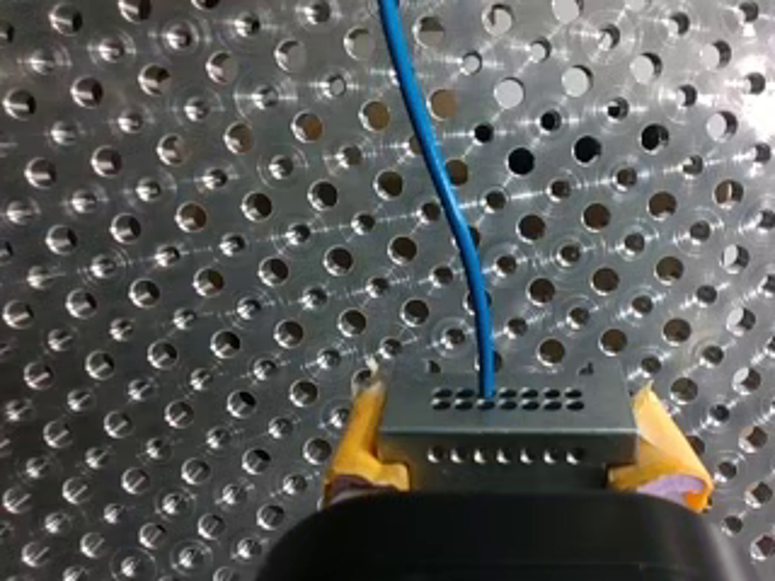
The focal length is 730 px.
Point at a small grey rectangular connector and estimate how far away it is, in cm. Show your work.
Pixel: (538, 439)
Edges: (381, 433), (635, 427)
Size in the image = √((635 − 381)² + (433 − 427)²) = 254 px
Physical size ≈ 4.3 cm
Distance = focal length × physical size / size in the image = 730 × 4.3 / 254 = 12.4 cm
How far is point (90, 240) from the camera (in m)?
0.221
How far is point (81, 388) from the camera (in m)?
0.232
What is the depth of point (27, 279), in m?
0.223
